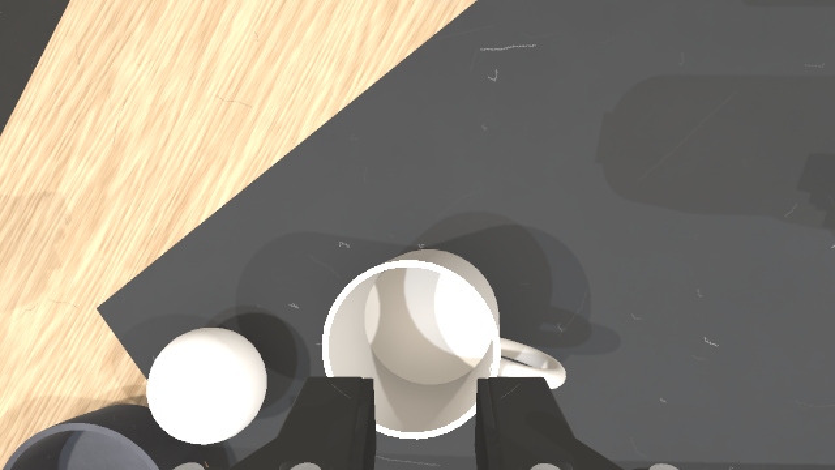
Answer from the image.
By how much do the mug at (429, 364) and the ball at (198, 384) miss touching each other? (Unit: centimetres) 5.6
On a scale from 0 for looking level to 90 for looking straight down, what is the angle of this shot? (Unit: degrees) 82
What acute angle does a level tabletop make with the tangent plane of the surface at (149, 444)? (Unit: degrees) 88
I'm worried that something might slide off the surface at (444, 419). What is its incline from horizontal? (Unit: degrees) 89
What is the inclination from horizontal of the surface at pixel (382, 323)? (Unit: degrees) 0
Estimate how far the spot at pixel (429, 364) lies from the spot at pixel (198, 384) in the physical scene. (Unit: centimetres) 13.3
